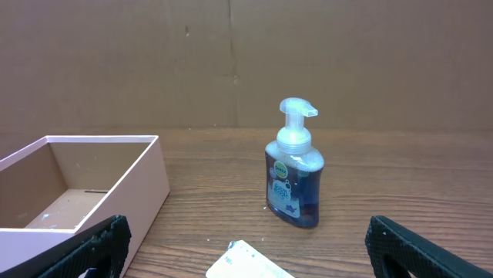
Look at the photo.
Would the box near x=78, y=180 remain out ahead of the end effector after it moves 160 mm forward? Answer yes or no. Yes.
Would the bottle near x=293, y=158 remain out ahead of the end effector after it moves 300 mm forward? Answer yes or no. No.
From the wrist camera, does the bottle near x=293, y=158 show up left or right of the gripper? Right.
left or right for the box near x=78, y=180 Left.
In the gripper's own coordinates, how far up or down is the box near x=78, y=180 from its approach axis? Down 172 mm.
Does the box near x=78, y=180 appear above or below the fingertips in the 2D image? Above.
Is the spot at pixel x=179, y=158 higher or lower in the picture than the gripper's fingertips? Higher.
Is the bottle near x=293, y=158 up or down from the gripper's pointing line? Down.
